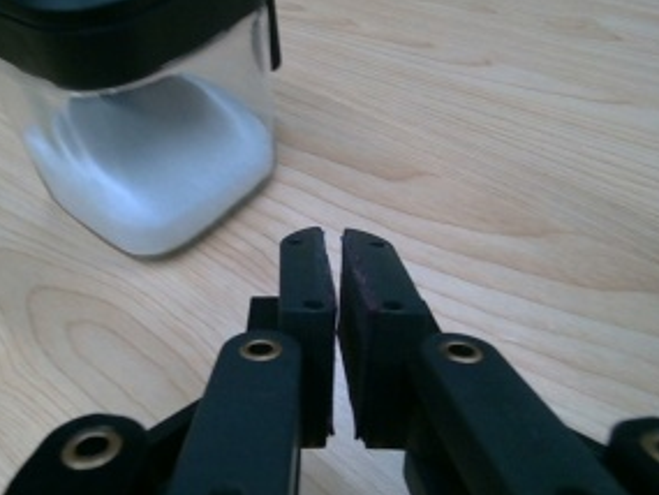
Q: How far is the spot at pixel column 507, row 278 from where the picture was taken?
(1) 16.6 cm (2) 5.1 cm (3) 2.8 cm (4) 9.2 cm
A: (1)
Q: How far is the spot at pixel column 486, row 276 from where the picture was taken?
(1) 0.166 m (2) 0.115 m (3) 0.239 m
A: (1)
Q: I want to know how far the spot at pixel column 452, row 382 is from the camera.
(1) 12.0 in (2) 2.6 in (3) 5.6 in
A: (2)
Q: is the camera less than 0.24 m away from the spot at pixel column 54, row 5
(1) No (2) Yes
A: (2)
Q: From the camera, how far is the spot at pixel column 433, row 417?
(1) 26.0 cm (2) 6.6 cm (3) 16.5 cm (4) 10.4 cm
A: (2)
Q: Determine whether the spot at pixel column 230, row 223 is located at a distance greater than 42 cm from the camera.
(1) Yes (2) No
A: (2)
